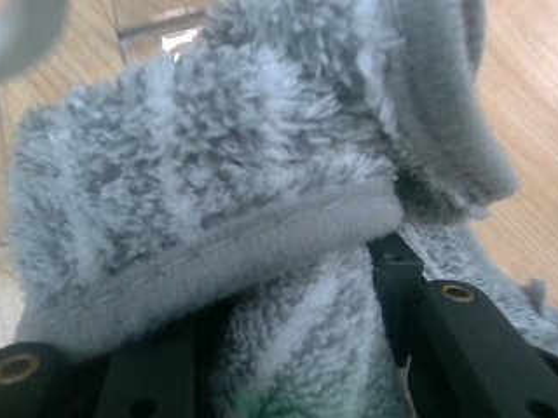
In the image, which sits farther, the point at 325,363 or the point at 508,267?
the point at 508,267

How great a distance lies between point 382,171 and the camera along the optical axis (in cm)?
7.4

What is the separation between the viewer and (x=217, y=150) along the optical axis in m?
0.065

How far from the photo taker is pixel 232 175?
0.214ft

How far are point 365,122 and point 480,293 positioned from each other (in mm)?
39

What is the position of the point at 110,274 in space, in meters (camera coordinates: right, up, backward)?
(-0.029, -0.011, -0.063)

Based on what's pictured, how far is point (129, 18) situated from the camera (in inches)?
6.47

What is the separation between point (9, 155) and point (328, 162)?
0.464 feet

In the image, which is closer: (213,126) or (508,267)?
(213,126)

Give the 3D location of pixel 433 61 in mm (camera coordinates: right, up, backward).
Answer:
(28, 27, -70)

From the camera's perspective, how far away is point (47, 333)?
61 millimetres

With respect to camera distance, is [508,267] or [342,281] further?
[508,267]

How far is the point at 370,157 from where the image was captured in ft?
0.239

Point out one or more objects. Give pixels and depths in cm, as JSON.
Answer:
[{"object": "bunched grey fluffy cloth", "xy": [232, 199], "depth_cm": 6.5}]

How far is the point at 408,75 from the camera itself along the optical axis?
0.072 metres

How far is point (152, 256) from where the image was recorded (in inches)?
2.51

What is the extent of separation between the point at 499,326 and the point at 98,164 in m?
0.074

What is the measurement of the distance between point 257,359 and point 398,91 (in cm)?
5.5
